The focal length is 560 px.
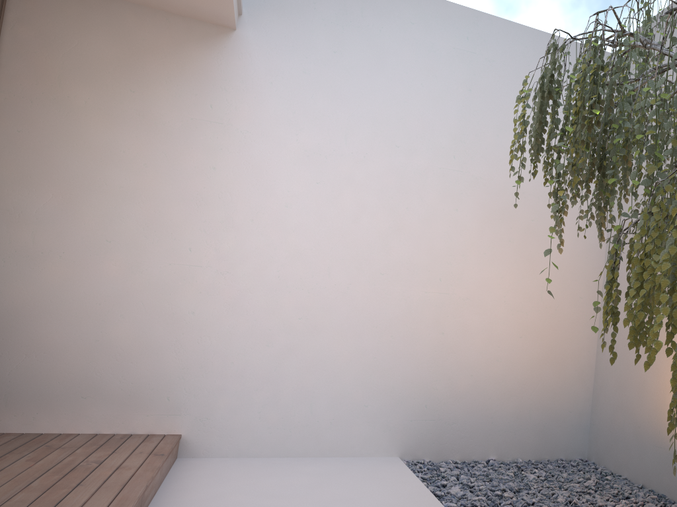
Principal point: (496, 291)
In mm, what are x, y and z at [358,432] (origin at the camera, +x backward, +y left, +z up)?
(-3636, 874, -924)

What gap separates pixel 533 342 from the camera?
4.14 m

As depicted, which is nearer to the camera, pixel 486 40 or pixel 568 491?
pixel 568 491

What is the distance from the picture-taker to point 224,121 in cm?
338

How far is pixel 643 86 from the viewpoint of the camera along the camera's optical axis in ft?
7.56

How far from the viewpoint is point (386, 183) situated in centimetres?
375

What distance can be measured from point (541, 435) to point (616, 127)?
9.16 feet

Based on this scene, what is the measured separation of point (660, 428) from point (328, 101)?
9.99ft

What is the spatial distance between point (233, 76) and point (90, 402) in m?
2.05

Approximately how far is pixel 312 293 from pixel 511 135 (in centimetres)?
182

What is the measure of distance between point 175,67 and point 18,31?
75 cm

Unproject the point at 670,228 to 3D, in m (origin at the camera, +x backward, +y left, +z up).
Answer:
(-1.22, -0.38, 0.14)

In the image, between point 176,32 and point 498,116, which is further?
point 498,116

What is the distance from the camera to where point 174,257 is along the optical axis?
3.26 m

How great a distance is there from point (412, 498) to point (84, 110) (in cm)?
284

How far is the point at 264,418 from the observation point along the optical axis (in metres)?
3.42

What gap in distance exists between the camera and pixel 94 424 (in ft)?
10.1

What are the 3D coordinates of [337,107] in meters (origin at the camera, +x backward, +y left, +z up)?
(-3.64, 1.05, 1.20)

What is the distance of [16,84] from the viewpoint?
2998mm

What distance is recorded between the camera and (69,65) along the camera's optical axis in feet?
10.1

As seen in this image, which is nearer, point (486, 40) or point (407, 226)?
point (407, 226)
